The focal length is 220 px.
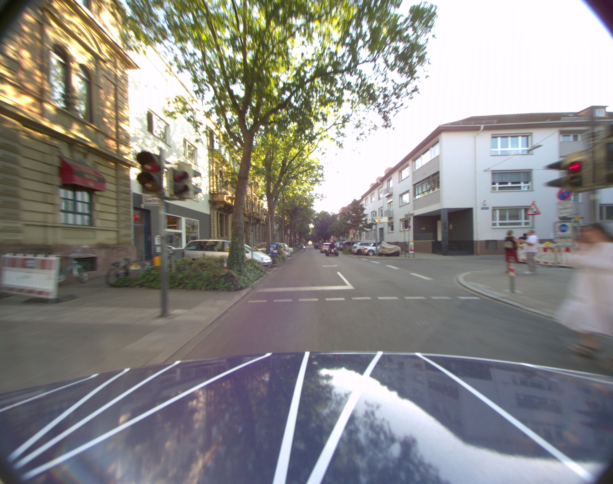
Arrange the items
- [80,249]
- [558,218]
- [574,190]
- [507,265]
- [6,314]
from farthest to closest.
[558,218]
[507,265]
[80,249]
[6,314]
[574,190]

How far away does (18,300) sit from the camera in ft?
17.4

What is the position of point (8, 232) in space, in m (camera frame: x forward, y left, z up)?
(5.92, 8.24, 0.33)

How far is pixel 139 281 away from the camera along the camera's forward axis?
677 cm

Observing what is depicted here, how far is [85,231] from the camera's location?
8050 millimetres

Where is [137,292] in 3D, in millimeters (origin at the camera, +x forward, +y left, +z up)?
(6653, 5266, -1499)

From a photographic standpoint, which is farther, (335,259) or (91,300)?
(335,259)

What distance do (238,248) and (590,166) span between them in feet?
29.1

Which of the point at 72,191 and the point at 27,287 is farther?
the point at 72,191

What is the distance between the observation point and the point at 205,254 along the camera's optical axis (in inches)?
428

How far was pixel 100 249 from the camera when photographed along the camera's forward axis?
859 cm

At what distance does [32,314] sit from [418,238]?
25.6 metres

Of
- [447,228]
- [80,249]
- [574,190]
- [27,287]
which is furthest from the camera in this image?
[447,228]

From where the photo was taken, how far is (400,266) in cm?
1373

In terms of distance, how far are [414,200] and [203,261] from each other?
2193cm

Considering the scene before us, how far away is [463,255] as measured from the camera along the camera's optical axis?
1841 centimetres

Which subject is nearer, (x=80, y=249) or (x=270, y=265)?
(x=80, y=249)

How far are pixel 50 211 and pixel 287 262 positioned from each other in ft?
41.7

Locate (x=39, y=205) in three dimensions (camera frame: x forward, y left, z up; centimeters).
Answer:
(677, 845, 123)

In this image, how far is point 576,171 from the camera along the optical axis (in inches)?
164

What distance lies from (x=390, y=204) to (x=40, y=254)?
31834 millimetres

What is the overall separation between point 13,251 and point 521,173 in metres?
29.3

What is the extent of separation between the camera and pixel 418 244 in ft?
73.7
